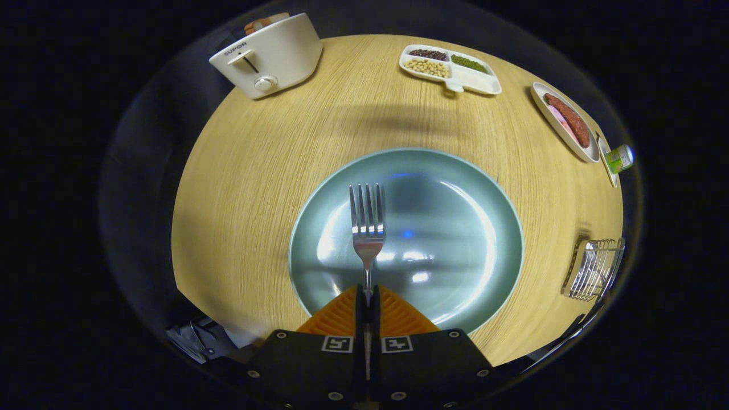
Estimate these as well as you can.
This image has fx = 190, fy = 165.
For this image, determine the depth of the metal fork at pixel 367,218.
I'd say 6.4 inches.
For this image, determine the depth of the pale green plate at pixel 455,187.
I'd say 6.3 inches.
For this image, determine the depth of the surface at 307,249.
I'd say 6.4 inches.
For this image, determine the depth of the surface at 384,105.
I'd say 8.0 inches.
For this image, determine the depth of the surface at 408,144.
I'd say 7.5 inches.
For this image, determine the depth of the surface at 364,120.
I'd say 8.0 inches.
